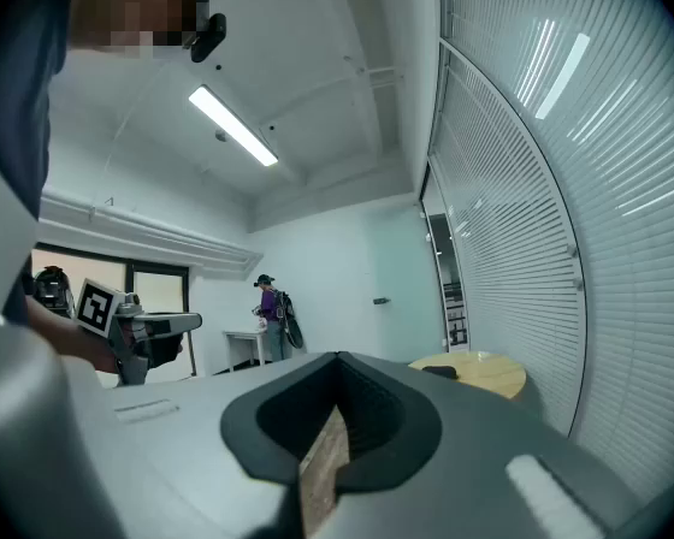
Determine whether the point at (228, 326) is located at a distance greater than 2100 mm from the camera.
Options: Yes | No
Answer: Yes
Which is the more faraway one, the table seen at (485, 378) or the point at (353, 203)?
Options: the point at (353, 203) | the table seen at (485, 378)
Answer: the point at (353, 203)
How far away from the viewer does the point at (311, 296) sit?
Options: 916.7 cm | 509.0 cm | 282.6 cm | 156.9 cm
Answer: 282.6 cm
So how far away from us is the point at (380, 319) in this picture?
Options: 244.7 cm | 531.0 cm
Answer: 244.7 cm
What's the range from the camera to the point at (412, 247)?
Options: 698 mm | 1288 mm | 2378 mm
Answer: 2378 mm
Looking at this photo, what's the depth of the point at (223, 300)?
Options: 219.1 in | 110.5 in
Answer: 110.5 in
